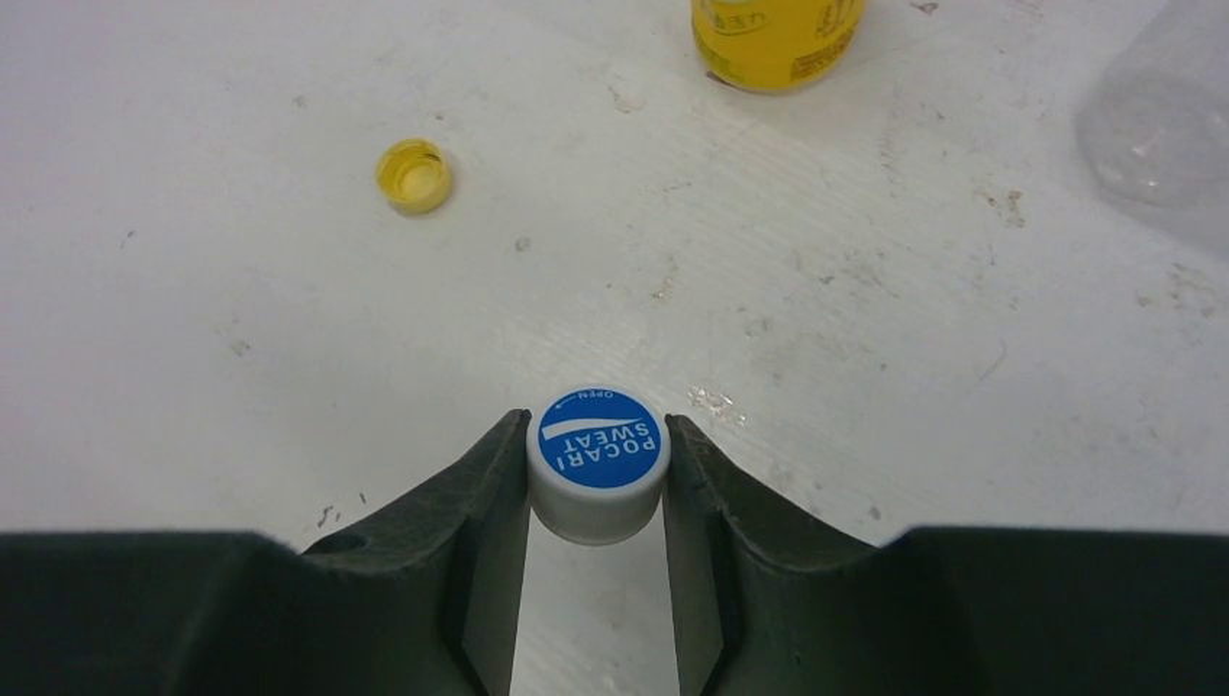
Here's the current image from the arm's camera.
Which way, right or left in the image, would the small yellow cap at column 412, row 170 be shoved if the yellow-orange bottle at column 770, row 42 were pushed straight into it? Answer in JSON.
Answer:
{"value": "left"}
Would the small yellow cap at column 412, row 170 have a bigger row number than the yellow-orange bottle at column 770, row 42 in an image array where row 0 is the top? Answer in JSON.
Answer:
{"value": "yes"}
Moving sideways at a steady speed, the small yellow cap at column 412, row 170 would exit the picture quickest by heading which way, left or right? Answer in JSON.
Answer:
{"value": "left"}
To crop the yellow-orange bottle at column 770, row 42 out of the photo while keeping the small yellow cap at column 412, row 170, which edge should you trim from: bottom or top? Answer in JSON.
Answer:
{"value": "top"}
